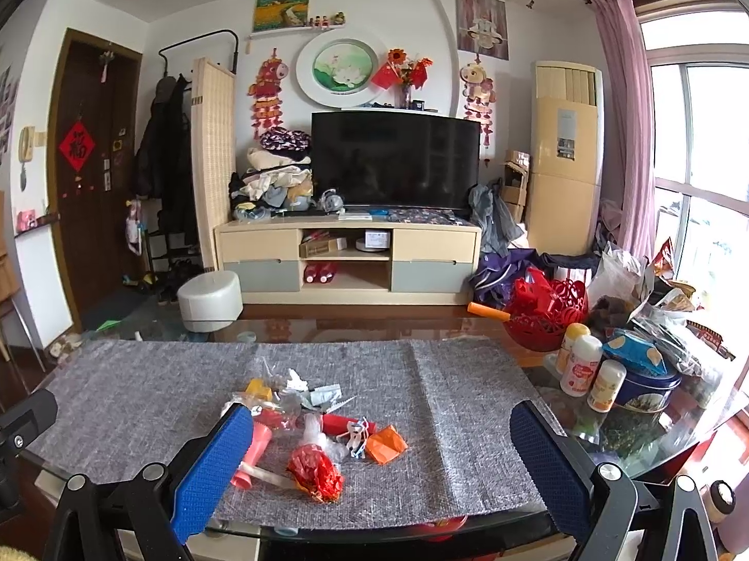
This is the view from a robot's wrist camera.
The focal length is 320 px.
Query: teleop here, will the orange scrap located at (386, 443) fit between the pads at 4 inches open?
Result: Yes
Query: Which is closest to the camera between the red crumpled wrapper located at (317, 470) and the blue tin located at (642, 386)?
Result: I'd say the red crumpled wrapper.
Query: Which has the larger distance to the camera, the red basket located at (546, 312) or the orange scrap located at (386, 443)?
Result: Probably the red basket.
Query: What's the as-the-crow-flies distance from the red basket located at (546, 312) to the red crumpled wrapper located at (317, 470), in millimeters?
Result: roughly 524 millimeters
